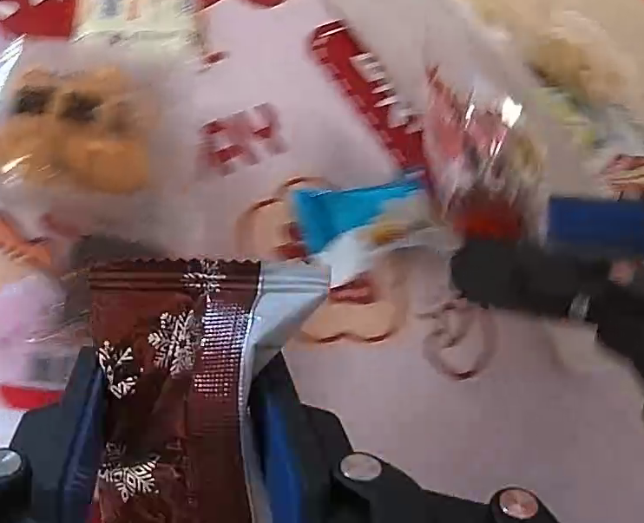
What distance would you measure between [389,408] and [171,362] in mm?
161

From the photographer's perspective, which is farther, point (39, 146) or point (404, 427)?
point (404, 427)

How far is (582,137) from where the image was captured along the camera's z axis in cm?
32.1

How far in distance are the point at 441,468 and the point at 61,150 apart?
0.742 feet

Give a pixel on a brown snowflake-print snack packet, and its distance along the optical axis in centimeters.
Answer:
[172, 425], 10.2 centimeters

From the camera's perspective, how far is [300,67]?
304 mm

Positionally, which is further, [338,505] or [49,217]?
[49,217]

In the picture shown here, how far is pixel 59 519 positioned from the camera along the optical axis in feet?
0.213

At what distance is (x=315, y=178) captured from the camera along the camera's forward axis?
277mm

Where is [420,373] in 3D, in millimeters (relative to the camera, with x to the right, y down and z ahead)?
(50, 54, 257)

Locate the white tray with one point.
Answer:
(636,61)

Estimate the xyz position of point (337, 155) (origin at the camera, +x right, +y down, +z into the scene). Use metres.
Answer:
(0.009, -0.057, 0.287)

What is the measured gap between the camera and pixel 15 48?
0.206 metres

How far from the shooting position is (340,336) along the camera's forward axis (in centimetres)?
25.0

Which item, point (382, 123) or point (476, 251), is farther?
point (382, 123)

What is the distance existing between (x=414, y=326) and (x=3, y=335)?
0.636ft

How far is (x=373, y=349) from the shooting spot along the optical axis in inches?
9.97

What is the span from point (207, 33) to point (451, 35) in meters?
0.143

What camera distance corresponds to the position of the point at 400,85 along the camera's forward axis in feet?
1.027
